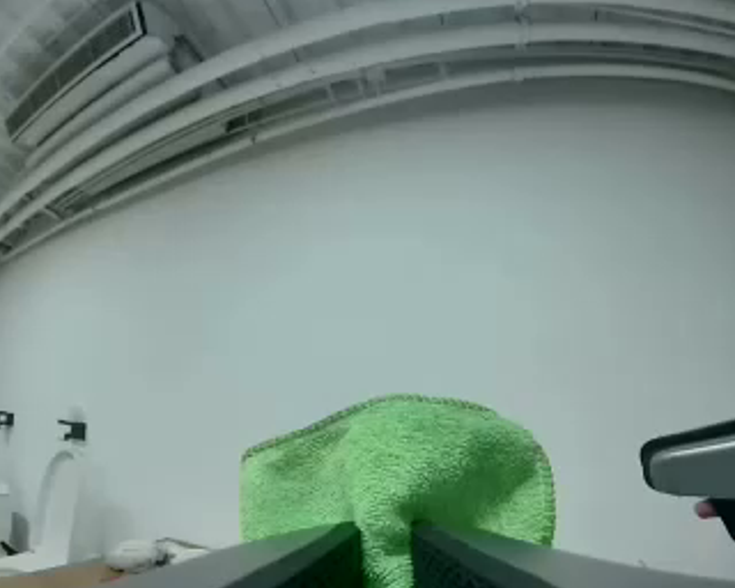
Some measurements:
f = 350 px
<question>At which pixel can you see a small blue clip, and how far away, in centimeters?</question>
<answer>I can't tell, because I don't see any small blue clip.</answer>
<question>Need the closer of the green cloth at (398, 515) and the spot at (416, 285) to the camera.</question>
<answer>The green cloth at (398, 515).</answer>
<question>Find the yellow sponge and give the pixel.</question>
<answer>I can't find the yellow sponge in this picture.</answer>
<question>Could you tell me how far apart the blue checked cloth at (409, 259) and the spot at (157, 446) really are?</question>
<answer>The camera can't see the blue checked cloth from here.</answer>
